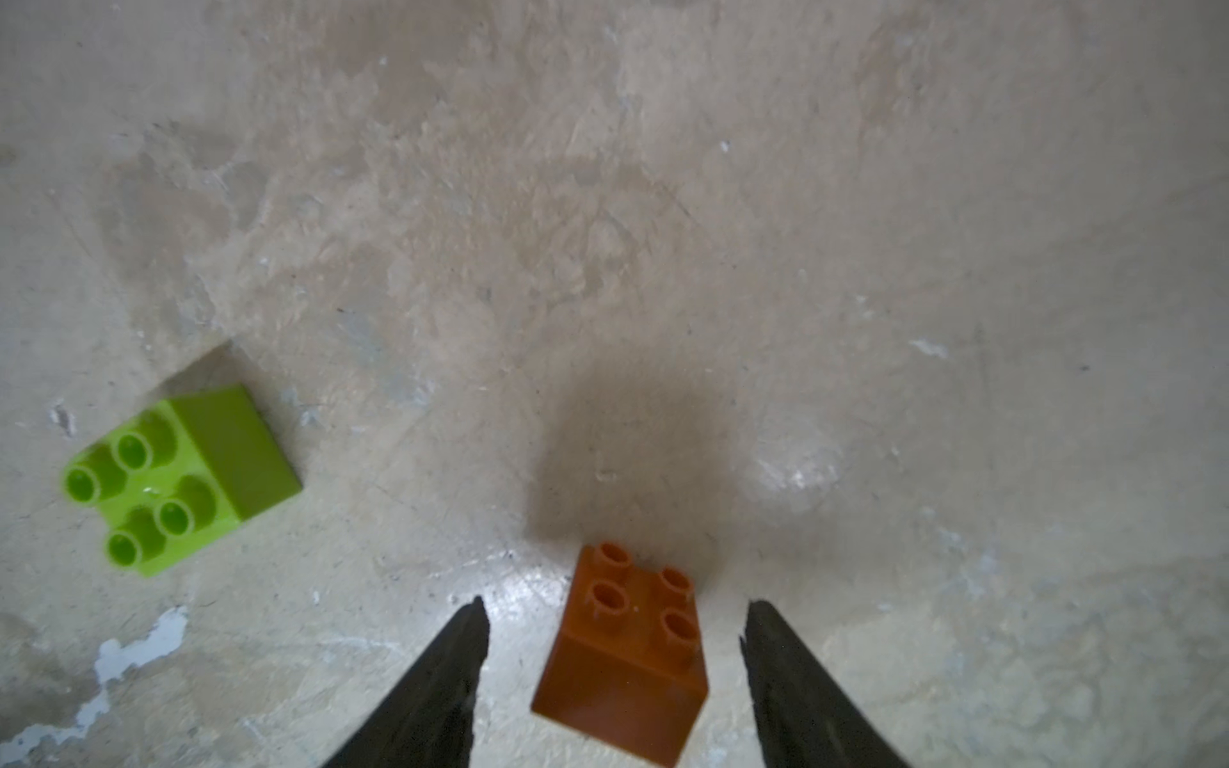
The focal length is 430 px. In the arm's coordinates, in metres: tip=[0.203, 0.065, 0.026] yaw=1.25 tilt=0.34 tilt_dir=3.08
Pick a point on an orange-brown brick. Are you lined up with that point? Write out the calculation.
Orange-brown brick: at (625, 678)
Going straight down, the gripper lands at: (614, 629)
Gap right in the picture ≈ 0.003 m
Gap up in the picture ≈ -0.001 m
Picture right, in the arm's axes = (cos(yaw), sin(yaw)) = (cos(1.25), sin(1.25)) = (0.315, 0.949)
Picture up, in the arm's axes = (-sin(yaw), cos(yaw)) = (-0.949, 0.315)
Move = gap right × picture right + gap up × picture up = 0.003 × (0.315, 0.949) + (-0.001) × (-0.949, 0.315) = (0.002, 0.003) m
Target = tip + move = (0.203, 0.065) + (0.002, 0.003) = (0.205, 0.068) m
Distance to move = √(0.002² + 0.003²) = 0.004 m
Lined up (within 0.02 m)? 0.004 < 0.02, so yes
